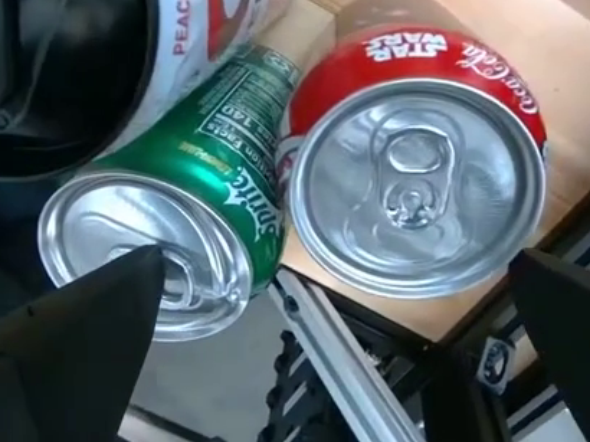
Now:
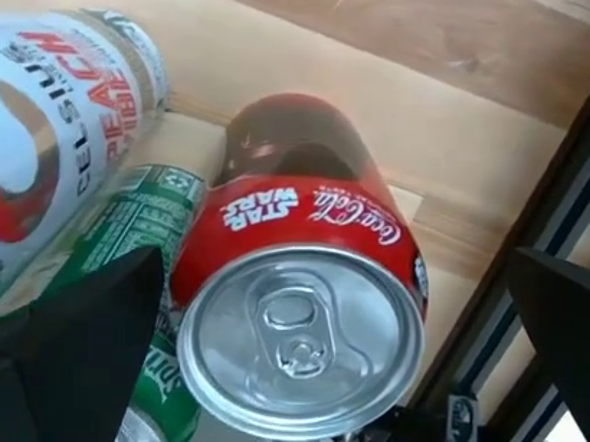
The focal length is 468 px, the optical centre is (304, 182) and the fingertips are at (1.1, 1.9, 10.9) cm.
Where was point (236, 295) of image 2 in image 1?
[364, 126]
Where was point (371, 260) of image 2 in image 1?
[511, 118]
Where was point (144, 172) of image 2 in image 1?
[249, 47]
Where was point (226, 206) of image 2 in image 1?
[369, 40]
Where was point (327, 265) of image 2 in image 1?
[463, 115]
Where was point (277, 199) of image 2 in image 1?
[425, 41]
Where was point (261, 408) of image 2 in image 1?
[347, 255]
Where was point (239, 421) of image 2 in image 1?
[326, 262]
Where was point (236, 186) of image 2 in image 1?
[379, 28]
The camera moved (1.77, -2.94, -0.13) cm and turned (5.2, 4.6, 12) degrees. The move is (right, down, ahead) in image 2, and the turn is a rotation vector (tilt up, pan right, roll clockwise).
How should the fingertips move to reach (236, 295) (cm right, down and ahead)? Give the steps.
In image 1: (364, 126)
Lens distortion: small
Without the rotation = (364, 126) rotated by (-5.2, -4.6, -12) degrees = (318, 161)
Parallax in y = 161 - 295 = -134 px
Pixels from centre = 161 - 182 = -21 px
Depth = (focal length * move down - pixels from centre * move ahead) / parallax = (468 * (-2.94) - (-21) * (-0.13)) / (-134) = (-1375.92 - 2.73) / (-134) = -1378.65 / (-134) = 10.3 cm
Right of the camera = (x - centre x) * depth / focal length = (236 - 304) * 10.3 / 468 = -1.5 cm
Down from the camera = (y - centre y) * depth / focal length = (295 - 182) * 10.3 / 468 = 2.5 cm
Offset = (right, down, depth) - fingertips = (-1.5, 2.5, 10.3) - (1.1, 1.9, 10.9) = (-2.6, 0.6, -0.6) cm
Would the fingertips close on that exact spot? maybe
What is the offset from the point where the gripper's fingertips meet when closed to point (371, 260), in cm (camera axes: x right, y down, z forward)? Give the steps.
In image 1: (511, 118)
Lens distortion: small
Without the rotation = (511, 118) rotated by (-5.2, -4.6, -12) degrees = (453, 126)
Parallax in y = 126 - 260 = -134 px
Pixels from centre = 126 - 182 = -56 px
Depth = (focal length * move down - pixels from centre * move ahead) / parallax = (468 * (-2.94) - (-56) * (-0.13)) / (-134) = (-1375.92 - 7.28) / (-134) = -1383.2 / (-134) = 10.3 cm
Right of the camera = (x - centre x) * depth / focal length = (371 - 304) * 10.3 / 468 = 1.5 cm
Down from the camera = (y - centre y) * depth / focal length = (260 - 182) * 10.3 / 468 = 1.7 cm
Offset = (right, down, depth) - fingertips = (1.5, 1.7, 10.3) - (1.1, 1.9, 10.9) = (0.4, -0.2, -0.6) cm
Would the fingertips close on that exact spot? yes
